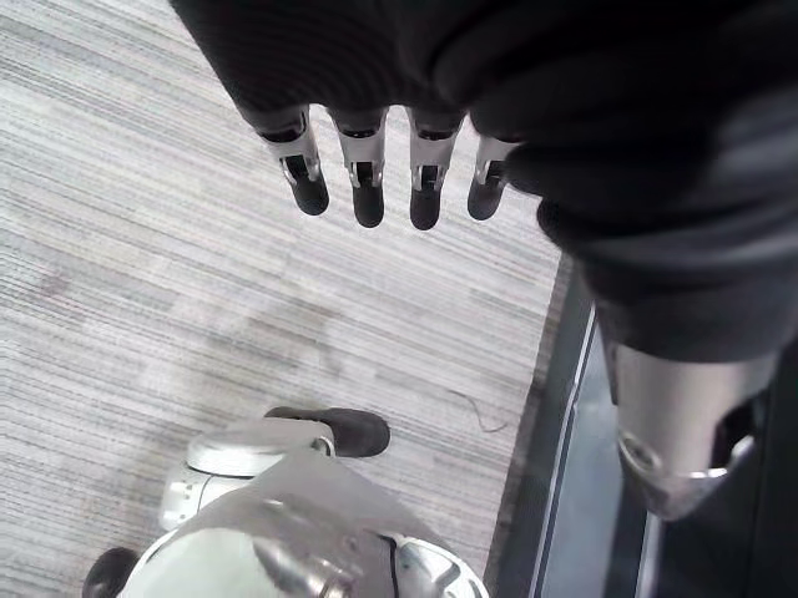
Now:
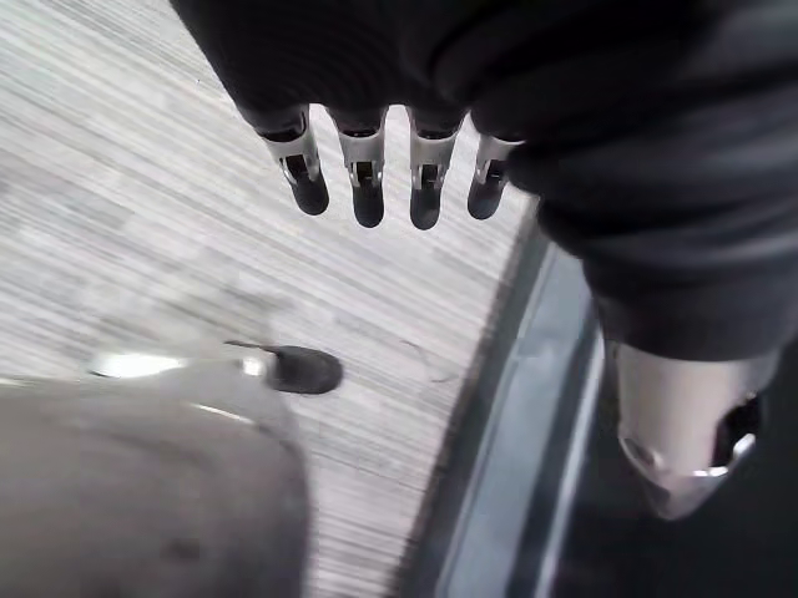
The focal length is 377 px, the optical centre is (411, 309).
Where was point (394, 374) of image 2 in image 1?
[443, 426]
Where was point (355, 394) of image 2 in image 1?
[407, 451]
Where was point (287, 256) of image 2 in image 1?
[325, 316]
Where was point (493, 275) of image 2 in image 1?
[537, 312]
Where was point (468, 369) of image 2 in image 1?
[522, 415]
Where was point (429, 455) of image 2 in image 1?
[490, 510]
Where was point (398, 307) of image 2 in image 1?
[440, 355]
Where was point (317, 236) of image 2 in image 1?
[352, 293]
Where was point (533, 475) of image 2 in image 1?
[607, 536]
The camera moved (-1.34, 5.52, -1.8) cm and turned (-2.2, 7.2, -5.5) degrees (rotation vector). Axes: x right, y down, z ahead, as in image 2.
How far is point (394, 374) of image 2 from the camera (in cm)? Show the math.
In image 1: (443, 426)
Lens distortion: small
Corrected for the turn = (443, 426) rotated by (2.2, -7.2, 5.5) degrees = (385, 410)
Shift in y = 410 - 374 = 36 px
Pixels from centre = 410 - 309 = 101 px
Depth = (focal length · move down - pixels from centre · move ahead) / shift = (377 · 5.52 - 101 · (-1.8)) / 36 = (2081.04 - (-181.8)) / 36 = 2262.84 / 36 = 62.9 cm
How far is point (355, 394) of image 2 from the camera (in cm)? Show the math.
In image 1: (407, 451)
Lens distortion: small
Corrected for the turn = (407, 451) rotated by (2.2, -7.2, 5.5) degrees = (347, 433)
Shift in y = 433 - 394 = 39 px
Pixels from centre = 433 - 309 = 124 px
Depth = (focal length · move down - pixels from centre · move ahead) / shift = (377 · 5.52 - 124 · (-1.8)) / 39 = (2081.04 - (-223.2)) / 39 = 2304.24 / 39 = 59.1 cm
